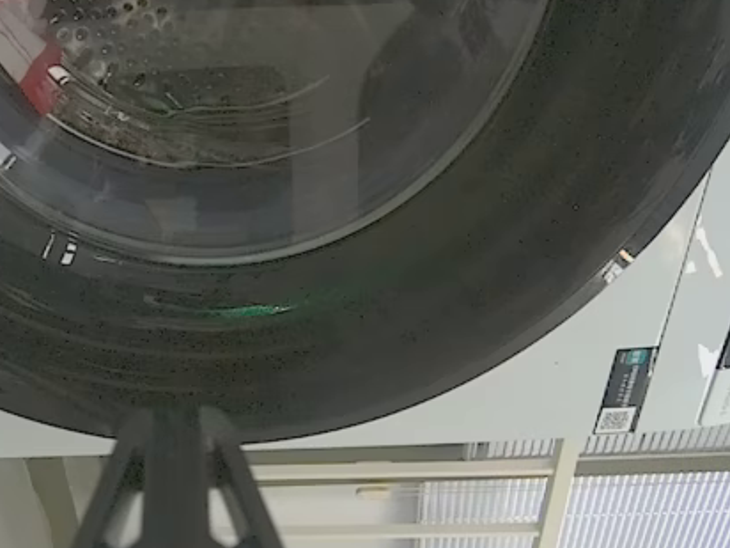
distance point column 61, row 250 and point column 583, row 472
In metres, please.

1.881 m.

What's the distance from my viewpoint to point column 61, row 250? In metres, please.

0.435 m.

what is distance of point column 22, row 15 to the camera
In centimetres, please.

47.6 cm.

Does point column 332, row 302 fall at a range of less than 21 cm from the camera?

Nope.

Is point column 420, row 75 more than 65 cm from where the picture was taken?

Nope.

